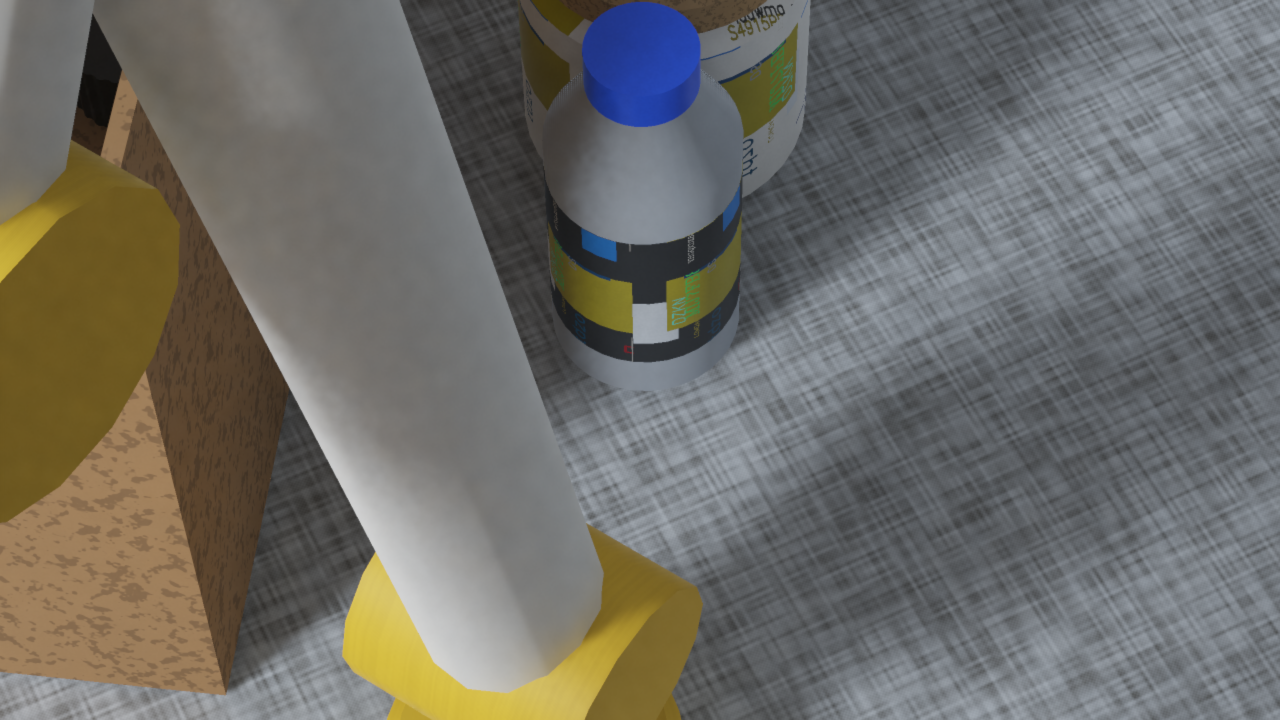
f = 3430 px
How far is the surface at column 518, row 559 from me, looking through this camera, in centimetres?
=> ~71.3 centimetres
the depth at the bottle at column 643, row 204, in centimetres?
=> ~88.2 centimetres
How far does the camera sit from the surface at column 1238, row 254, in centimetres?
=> ~97.8 centimetres
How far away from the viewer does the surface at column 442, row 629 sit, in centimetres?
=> ~74.6 centimetres
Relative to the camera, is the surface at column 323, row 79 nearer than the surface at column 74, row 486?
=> yep
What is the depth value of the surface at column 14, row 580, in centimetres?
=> ~86.3 centimetres
